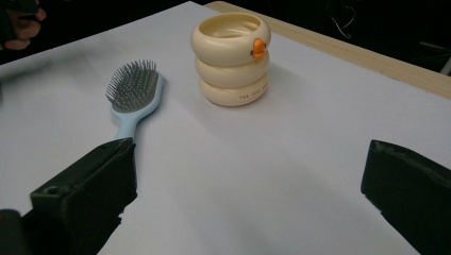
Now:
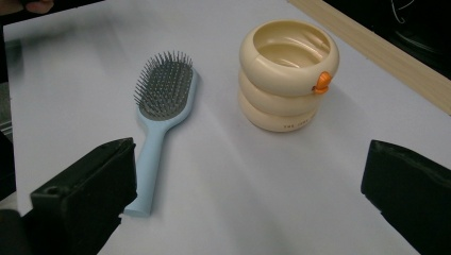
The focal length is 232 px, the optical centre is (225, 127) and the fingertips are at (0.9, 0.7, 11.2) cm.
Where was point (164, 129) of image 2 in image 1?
[136, 119]
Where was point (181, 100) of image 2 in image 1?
[149, 94]
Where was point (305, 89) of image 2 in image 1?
[246, 55]
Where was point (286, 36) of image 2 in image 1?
[228, 28]
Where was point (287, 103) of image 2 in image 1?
[236, 73]
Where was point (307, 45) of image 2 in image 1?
[246, 31]
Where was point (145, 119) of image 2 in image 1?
[117, 114]
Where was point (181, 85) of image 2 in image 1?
[147, 83]
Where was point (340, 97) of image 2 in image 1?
[288, 75]
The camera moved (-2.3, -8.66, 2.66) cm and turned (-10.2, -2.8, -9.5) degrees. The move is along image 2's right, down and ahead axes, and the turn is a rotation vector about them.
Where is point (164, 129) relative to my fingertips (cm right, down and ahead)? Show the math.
Match in image 1: (136, 119)
Lens distortion: small
With the camera's turn undone = (136, 119) rotated by (10.2, 2.8, 9.5) degrees = (152, 64)
Parallax in y = 64 - 129 = -65 px
Pixels from centre = 64 - 127 = -63 px
Depth = (focal length × move down - pixels from centre × move ahead) / parallax = (232 × (-8.66) - (-63) × 2.66) / (-65) = (-2009.12 - (-167.58)) / (-65) = -1841.54 / (-65) = 28.3 cm
Right of the camera = (x - centre x) × depth / focal length = (164 - 225) × 28.3 / 232 = -7.4 cm
Down from the camera = (y - centre y) × depth / focal length = (129 - 127) × 28.3 / 232 = 0.2 cm
Offset = (right, down, depth) - fingertips = (-7.4, 0.2, 28.3) - (0.9, 0.7, 11.2) = (-8.3, -0.5, 17.1) cm
Would closing now pinch that exact spot? no
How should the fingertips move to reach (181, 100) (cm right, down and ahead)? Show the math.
Match in image 1: (149, 94)
Lens distortion: small
With the camera's turn undone = (149, 94) rotated by (10.2, 2.8, 9.5) degrees = (168, 39)
Parallax in y = 39 - 100 = -61 px
Pixels from centre = 39 - 127 = -88 px
Depth = (focal length × move down - pixels from centre × move ahead) / parallax = (232 × (-8.66) - (-88) × 2.66) / (-61) = (-2009.12 - (-234.08)) / (-61) = -1775.04 / (-61) = 29.1 cm
Right of the camera = (x - centre x) × depth / focal length = (181 - 225) × 29.1 / 232 = -5.5 cm
Down from the camera = (y - centre y) × depth / focal length = (100 - 127) × 29.1 / 232 = -3.4 cm
Offset = (right, down, depth) - fingertips = (-5.5, -3.4, 29.1) - (0.9, 0.7, 11.2) = (-6.4, -4.1, 17.9) cm
Would closing now pinch that exact spot? no
